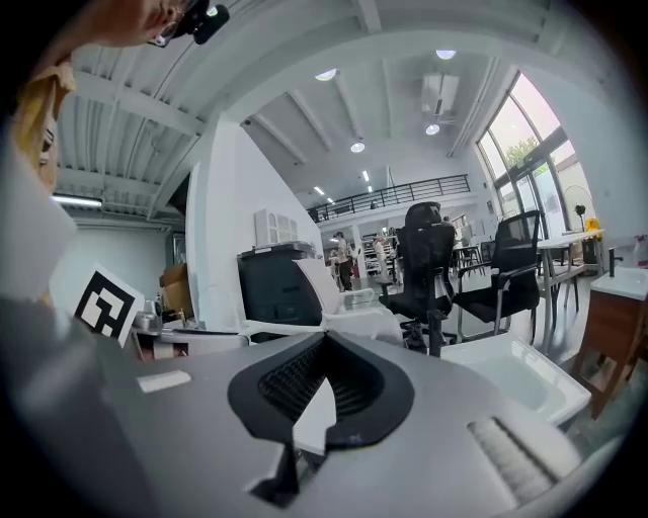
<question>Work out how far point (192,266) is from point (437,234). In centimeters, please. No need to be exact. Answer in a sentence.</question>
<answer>In the real scene, point (192,266) and point (437,234) are separated by 240 centimeters, point to point.</answer>
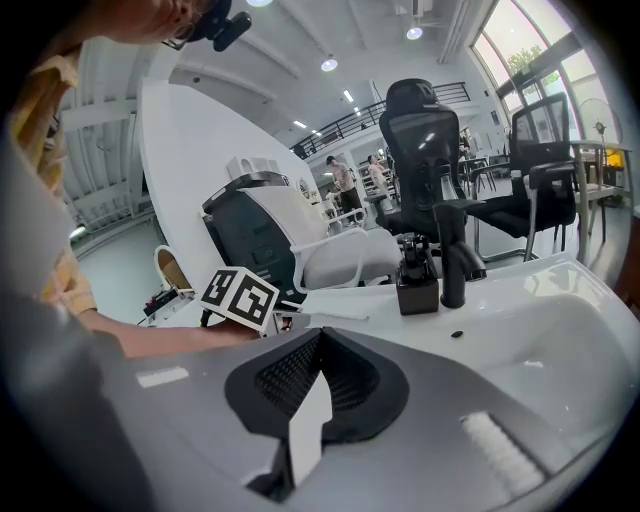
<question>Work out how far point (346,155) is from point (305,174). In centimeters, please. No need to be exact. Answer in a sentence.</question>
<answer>In the real scene, point (346,155) and point (305,174) are separated by 204 centimeters, point to point.</answer>
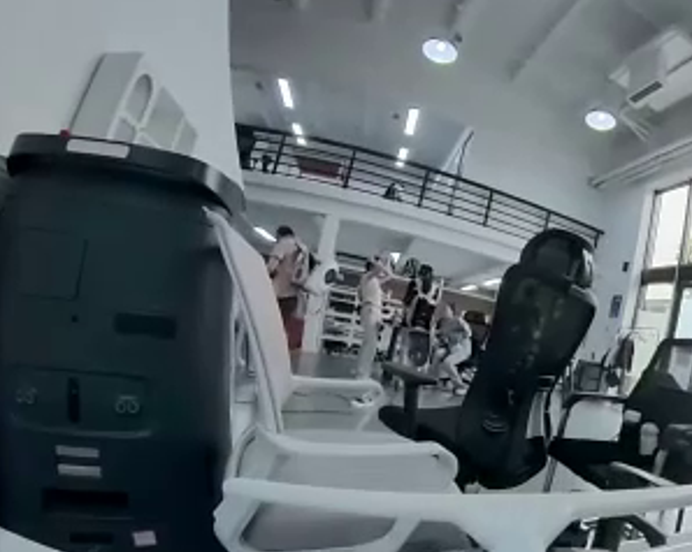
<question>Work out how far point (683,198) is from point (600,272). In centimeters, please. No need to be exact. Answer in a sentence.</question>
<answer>In the real scene, point (683,198) and point (600,272) are separated by 199 centimeters, point to point.</answer>
